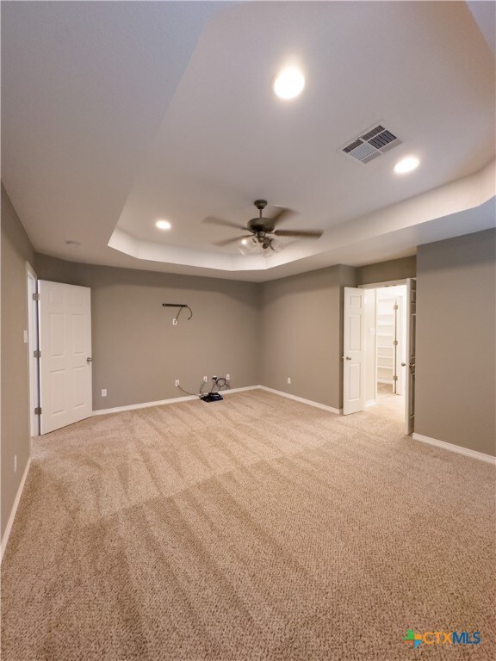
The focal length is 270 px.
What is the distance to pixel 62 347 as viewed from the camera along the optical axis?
393 cm

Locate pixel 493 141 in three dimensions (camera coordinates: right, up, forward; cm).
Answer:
(182, 140, 197)

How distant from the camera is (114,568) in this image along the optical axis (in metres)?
1.67

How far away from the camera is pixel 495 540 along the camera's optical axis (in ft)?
6.23

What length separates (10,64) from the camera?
1.09 meters

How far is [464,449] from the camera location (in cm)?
315

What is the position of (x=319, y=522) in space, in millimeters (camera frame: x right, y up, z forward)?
(550, -1489, 2062)

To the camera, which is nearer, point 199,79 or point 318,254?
point 199,79

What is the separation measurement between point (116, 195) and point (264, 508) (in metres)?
2.86

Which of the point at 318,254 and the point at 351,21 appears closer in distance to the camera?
the point at 351,21

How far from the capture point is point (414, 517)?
212 centimetres

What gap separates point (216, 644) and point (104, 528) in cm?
118

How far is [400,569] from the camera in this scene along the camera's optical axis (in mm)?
1677

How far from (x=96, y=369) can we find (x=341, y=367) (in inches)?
165

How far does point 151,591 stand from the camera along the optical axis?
1.52 m

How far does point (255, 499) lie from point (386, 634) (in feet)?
3.90

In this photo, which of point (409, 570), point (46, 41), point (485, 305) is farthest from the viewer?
point (485, 305)

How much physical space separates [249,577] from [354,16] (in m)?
2.94

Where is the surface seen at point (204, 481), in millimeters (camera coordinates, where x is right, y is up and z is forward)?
(-424, -1475, 2602)

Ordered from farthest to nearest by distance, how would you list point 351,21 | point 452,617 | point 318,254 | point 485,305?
point 318,254 > point 485,305 > point 452,617 > point 351,21

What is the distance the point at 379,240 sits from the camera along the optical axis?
10.8ft

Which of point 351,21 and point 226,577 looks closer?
point 351,21

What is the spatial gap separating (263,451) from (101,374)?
10.2ft
